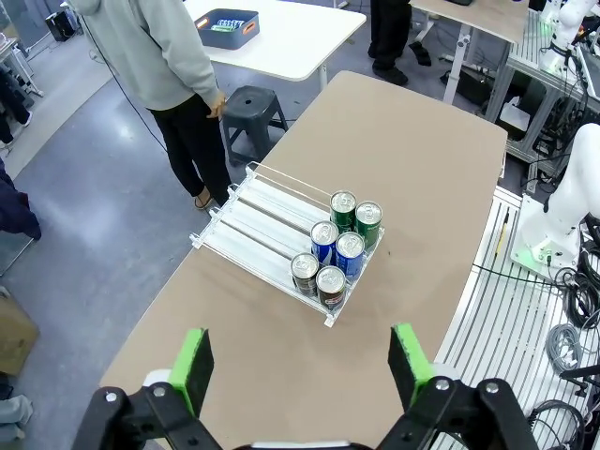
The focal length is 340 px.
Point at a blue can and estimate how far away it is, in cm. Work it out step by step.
Position in the image: (351, 243)
Opposite edges: (336, 256), (362, 256)
Size in pixels = 362 - 336 = 26 px
Physical size ~ 4.7 cm
Distance from the camera = focal length * physical size / size in pixels = 340 * 4.7 / 26 = 61.5 cm
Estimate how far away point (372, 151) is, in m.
0.881
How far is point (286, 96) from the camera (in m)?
2.394
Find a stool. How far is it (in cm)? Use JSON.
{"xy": [253, 105], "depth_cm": 171.7}
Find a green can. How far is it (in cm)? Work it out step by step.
Position in the image: (369, 213)
Opposite edges: (355, 225), (380, 225)
Size in pixels = 380 - 355 = 25 px
Physical size ~ 4.7 cm
Distance from the camera = focal length * physical size / size in pixels = 340 * 4.7 / 25 = 63.9 cm
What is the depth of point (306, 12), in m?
1.340
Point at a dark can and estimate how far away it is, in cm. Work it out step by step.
Position in the image: (330, 277)
Opposite edges: (318, 288), (344, 288)
Size in pixels = 344 - 318 = 26 px
Physical size ~ 4.6 cm
Distance from the camera = focal length * physical size / size in pixels = 340 * 4.6 / 26 = 60.2 cm
